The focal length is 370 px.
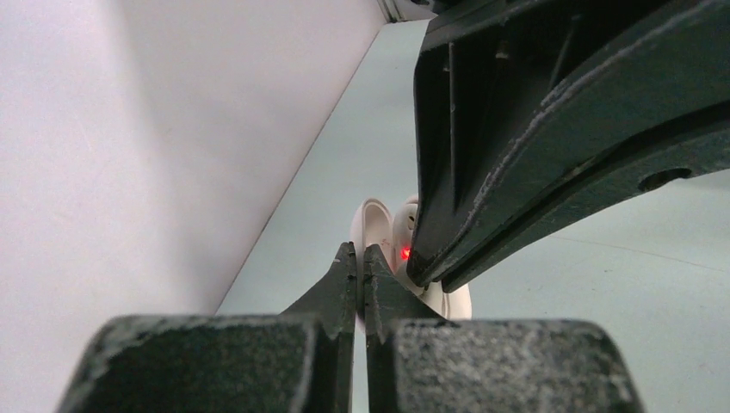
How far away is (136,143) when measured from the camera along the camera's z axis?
1.608 feet

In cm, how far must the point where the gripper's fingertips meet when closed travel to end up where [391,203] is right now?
42.5

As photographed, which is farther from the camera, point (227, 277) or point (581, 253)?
point (227, 277)

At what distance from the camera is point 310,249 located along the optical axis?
59.7cm

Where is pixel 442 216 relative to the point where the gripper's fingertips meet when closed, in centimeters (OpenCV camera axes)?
(2.5, -1.6, -3.2)

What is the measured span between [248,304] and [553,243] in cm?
45.7

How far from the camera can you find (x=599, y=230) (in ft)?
1.384

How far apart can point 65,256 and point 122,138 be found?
0.162m

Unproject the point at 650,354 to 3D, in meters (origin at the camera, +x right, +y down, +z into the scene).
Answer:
(0.267, 0.140, 0.347)

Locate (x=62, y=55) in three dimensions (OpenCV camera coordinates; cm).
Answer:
(-34.6, -17.2, 41.6)

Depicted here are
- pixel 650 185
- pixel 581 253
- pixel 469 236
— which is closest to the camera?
pixel 650 185

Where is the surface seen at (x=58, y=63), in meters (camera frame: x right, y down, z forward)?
(-0.350, -0.163, 0.415)

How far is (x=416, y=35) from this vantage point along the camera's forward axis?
2.499 feet

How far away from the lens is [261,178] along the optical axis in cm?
65.6

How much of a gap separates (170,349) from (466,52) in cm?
9.4

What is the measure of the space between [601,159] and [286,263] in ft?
1.861

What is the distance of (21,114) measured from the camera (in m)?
0.399

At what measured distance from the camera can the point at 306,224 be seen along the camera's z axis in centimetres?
62.9

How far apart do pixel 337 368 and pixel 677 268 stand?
0.454 meters

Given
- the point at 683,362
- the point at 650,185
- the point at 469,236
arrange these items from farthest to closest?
1. the point at 683,362
2. the point at 469,236
3. the point at 650,185

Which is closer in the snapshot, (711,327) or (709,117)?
(709,117)

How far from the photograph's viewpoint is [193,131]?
547mm

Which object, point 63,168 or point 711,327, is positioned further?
point 63,168

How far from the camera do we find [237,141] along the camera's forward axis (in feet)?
1.994

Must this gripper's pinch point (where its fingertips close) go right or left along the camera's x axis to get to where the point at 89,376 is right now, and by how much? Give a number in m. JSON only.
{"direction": "left", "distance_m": 0.023}

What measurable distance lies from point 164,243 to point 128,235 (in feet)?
0.168

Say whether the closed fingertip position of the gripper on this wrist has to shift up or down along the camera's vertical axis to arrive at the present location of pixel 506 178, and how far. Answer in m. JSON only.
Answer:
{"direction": "up", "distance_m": 0.025}
